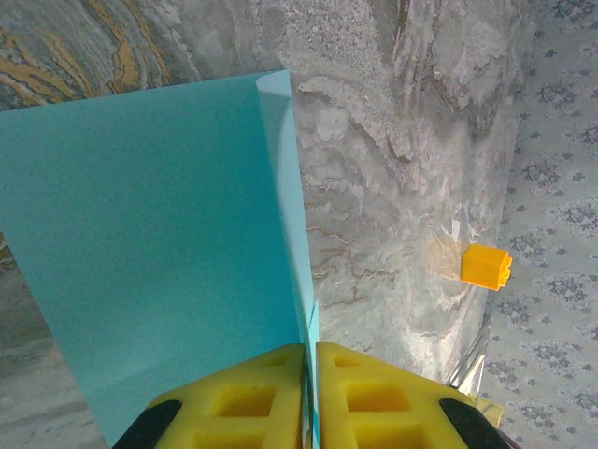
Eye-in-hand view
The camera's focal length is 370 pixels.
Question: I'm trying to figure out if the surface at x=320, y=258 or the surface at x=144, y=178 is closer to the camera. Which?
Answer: the surface at x=144, y=178

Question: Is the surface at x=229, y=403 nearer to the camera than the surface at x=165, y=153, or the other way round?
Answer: the surface at x=229, y=403

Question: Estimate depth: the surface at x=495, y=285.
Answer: 37.7 centimeters

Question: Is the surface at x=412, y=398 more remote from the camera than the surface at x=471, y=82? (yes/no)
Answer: no

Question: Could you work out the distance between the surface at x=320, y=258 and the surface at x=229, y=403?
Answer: 10.9 centimeters

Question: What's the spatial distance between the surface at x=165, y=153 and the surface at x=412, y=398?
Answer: 8.1 centimeters

